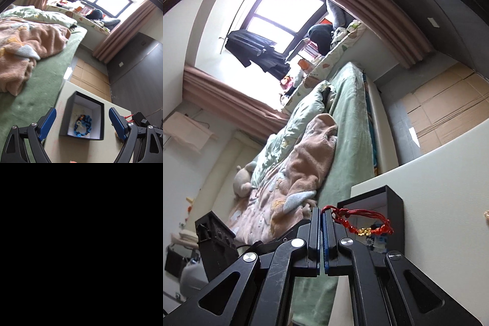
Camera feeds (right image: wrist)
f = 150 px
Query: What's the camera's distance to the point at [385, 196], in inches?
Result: About 8.9 inches
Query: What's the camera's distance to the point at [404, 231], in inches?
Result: About 7.7 inches
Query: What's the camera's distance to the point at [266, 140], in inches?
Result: About 88.9 inches
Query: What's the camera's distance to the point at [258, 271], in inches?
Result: About 2.3 inches
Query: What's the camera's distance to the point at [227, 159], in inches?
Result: About 80.8 inches
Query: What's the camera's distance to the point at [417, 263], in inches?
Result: About 5.8 inches
